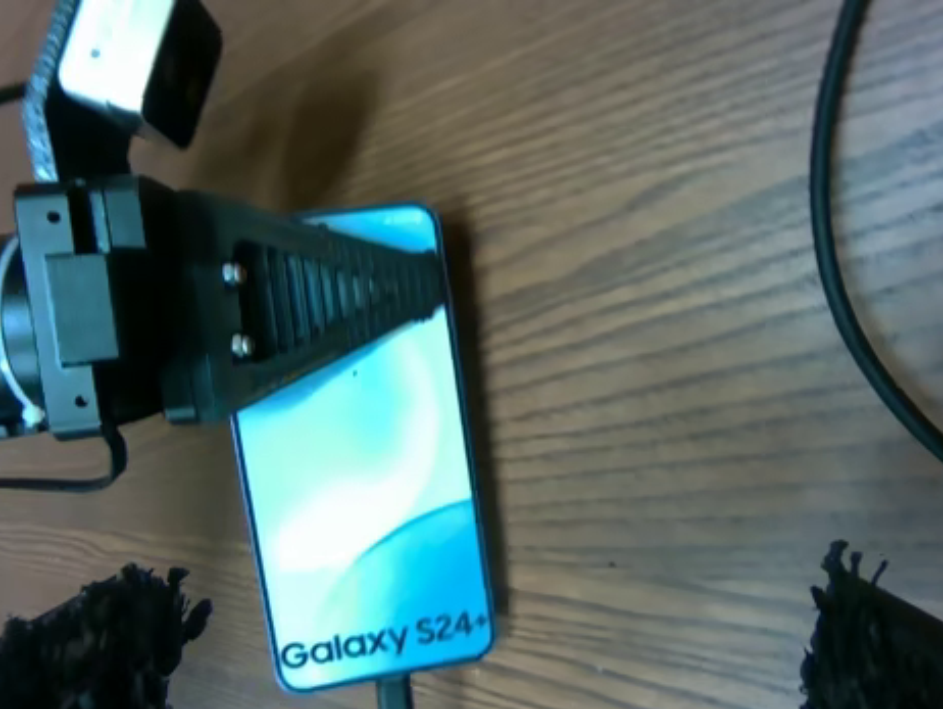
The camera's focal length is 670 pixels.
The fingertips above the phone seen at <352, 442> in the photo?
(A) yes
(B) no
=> B
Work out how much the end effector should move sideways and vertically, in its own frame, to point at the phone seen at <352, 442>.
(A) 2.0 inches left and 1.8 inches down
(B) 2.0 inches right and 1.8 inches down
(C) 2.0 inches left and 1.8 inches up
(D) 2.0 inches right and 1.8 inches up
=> A
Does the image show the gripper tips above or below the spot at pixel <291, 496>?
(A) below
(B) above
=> A
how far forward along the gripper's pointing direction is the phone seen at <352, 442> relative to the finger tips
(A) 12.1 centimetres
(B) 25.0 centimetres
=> A
